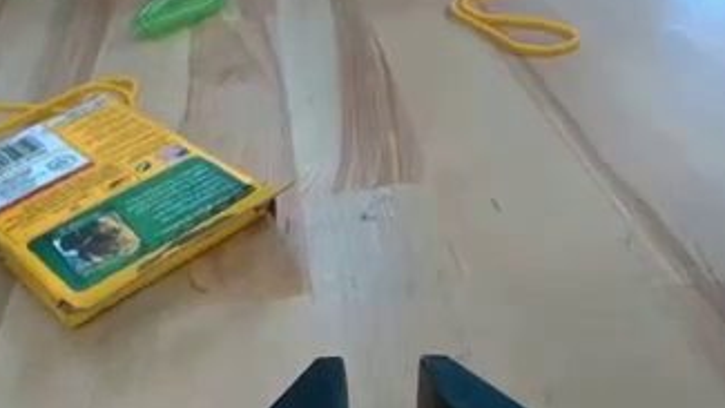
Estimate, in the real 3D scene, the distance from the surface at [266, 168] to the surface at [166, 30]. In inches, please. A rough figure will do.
6 inches.
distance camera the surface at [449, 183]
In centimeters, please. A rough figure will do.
24 centimeters.
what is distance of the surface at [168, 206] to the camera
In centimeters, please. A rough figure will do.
22 centimeters.
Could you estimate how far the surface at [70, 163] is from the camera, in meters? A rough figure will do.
0.24 meters.
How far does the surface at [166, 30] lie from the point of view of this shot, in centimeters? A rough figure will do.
36 centimeters.
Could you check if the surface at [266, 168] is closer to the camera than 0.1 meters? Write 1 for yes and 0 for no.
0
